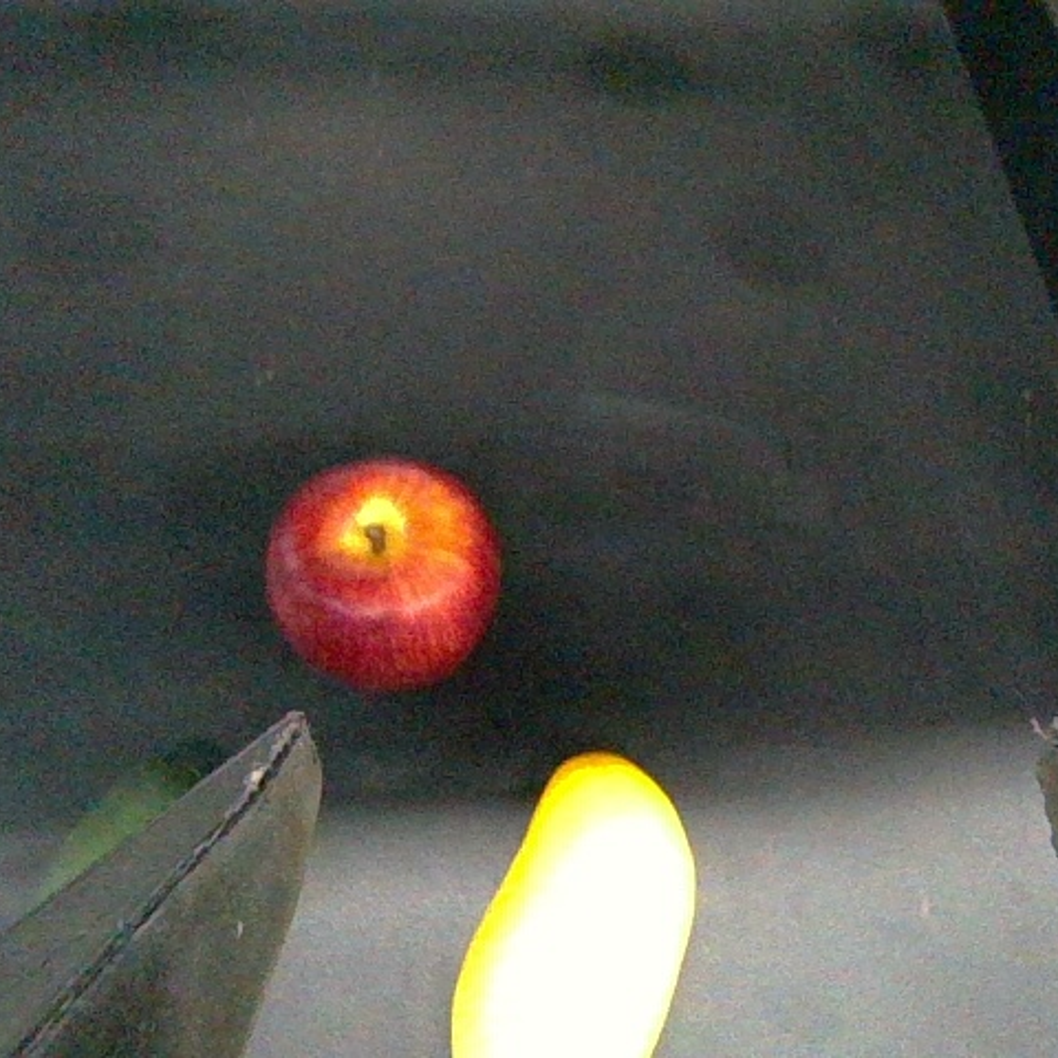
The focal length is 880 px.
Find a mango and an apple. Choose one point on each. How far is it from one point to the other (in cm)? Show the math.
Mango: at (580, 904), depth ~ 25.5 cm
Apple: at (386, 574), depth ~ 27.7 cm
Gap in the image plane ~ 11.3 cm
Depth gap = 27.7 - 25.5 = 2.2 cm
Total distance = sqrt(gap in the image plane**2 + depth gap**2) = sqrt(11.3**2 + 2.2**2) = 11.5 cm
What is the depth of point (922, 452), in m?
0.40
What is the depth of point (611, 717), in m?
0.33
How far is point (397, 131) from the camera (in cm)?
46.0
